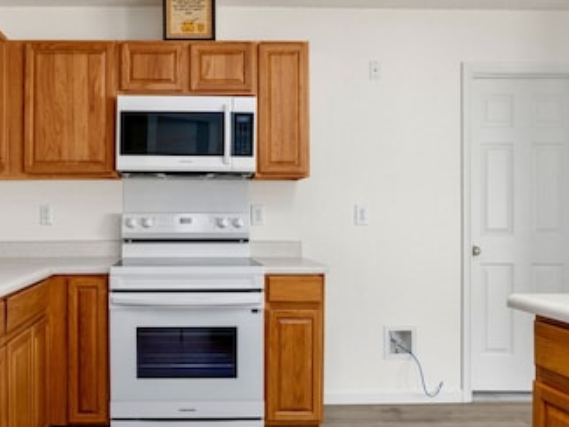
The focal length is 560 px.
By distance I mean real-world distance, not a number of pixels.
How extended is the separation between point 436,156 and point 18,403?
8.87 ft

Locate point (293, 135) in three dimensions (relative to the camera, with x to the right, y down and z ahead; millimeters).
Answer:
(32, -416, 3066)

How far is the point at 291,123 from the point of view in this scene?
307 cm

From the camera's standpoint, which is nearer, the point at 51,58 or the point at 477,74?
the point at 51,58

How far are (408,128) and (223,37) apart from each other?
1.24 metres

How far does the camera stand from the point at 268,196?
3.36 metres

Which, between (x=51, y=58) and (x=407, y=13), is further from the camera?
(x=407, y=13)

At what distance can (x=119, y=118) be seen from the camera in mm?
2831

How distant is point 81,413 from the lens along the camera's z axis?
102 inches

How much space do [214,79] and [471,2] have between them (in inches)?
64.0

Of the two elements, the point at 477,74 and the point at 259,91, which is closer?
the point at 259,91

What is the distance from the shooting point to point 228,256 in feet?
10.6

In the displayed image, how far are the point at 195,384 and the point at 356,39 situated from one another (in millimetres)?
2231

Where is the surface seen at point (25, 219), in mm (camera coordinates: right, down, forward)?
(-1545, 35, 3140)

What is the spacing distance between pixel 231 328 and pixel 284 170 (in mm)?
916

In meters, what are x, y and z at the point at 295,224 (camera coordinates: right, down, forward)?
(0.05, 0.07, 3.39)

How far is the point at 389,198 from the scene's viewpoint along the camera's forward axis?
3520 mm

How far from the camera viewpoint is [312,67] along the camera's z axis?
346 centimetres

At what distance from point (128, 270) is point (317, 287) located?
3.05ft

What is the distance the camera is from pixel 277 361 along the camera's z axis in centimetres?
275

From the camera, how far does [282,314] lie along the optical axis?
2.76 m
